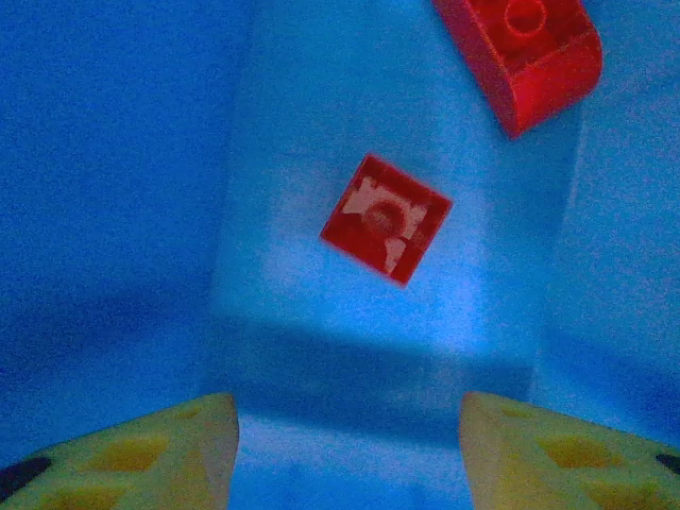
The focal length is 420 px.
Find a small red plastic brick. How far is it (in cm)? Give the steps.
Position in the image: (386, 220)
Edges: (343, 194), (430, 245)
Apparent span = sqrt((430 - 343)^2 + (245 - 194)^2) = 101 px
Actual span ≈ 3.3 cm
Distance from the camera = focal length * actual span / apparent span = 420 * 3.3 / 101 = 13.7 cm
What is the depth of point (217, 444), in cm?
8.0
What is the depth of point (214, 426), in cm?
7.7
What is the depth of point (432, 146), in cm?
15.2
